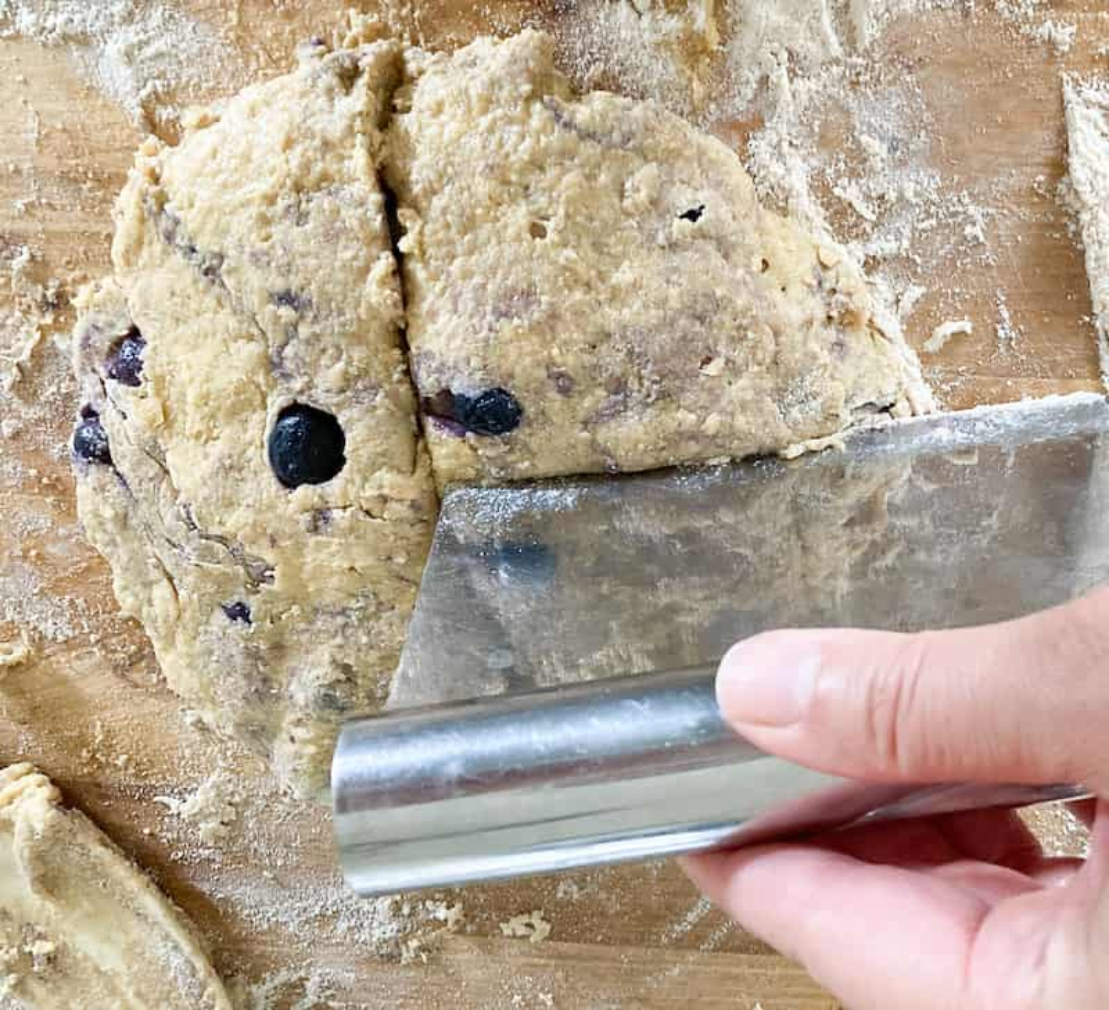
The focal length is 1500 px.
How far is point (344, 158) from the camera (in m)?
0.297
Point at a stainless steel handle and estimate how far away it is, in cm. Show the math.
Pixel: (587, 784)
Edge pixels: (332, 790), (1080, 790)
Apparent size = 1080 - 332 = 748 px
Real size ≈ 12.5 cm
Depth = focal length × real size / apparent size = 1500 × 12.5 / 748 = 25.1 cm
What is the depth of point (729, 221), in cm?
30.2
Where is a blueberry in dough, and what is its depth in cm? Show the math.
Pixel: (476, 411)
Edge pixels: (424, 408), (523, 414)
Apparent size = √((523 - 424)² + (414 - 408)²) = 99 px
Real size ≈ 2.0 cm
Depth = focal length × real size / apparent size = 1500 × 2.0 / 99 = 30.3 cm
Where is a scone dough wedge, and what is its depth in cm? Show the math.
Pixel: (262, 409)
Edge pixels: (257, 88), (284, 781)
Apparent size = √((284 - 257)² + (781 - 88)²) = 694 px
Real size ≈ 14.1 cm
Depth = focal length × real size / apparent size = 1500 × 14.1 / 694 = 30.5 cm
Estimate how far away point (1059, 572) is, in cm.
28.4
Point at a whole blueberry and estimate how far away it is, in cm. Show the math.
Pixel: (307, 446)
Edge pixels: (298, 486), (311, 407)
Apparent size = √((311 - 298)² + (486 - 407)²) = 80 px
Real size ≈ 1.6 cm
Depth = focal length × real size / apparent size = 1500 × 1.6 / 80 = 30.0 cm
